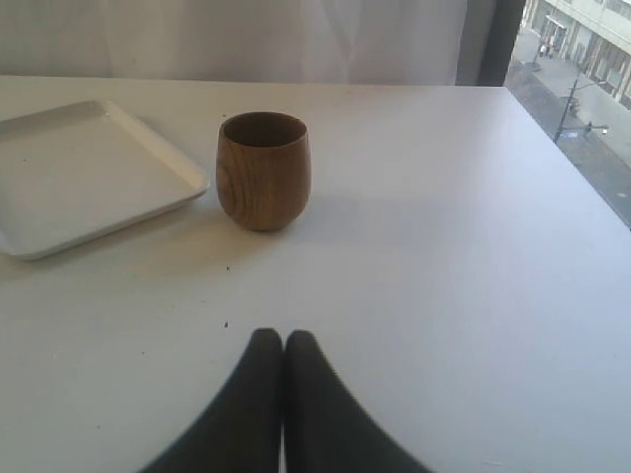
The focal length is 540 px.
Tell me the distance between the camera and the wooden cup. ~16.5 inches
Can you estimate how wide the wooden cup actually is? ~3.0 inches
Now find how far the wooden cup at x=263, y=171 is from the tray at x=69, y=176. ~8.5 inches
How far is the tray from where the picture was taken? ~20.6 inches
